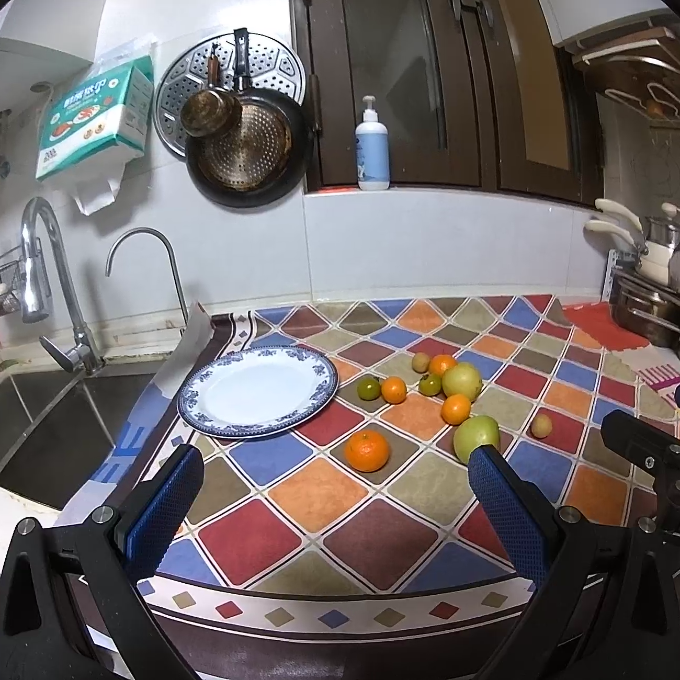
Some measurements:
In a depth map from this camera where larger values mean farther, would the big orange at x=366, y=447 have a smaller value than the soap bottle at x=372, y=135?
yes
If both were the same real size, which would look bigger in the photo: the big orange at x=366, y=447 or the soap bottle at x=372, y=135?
the big orange
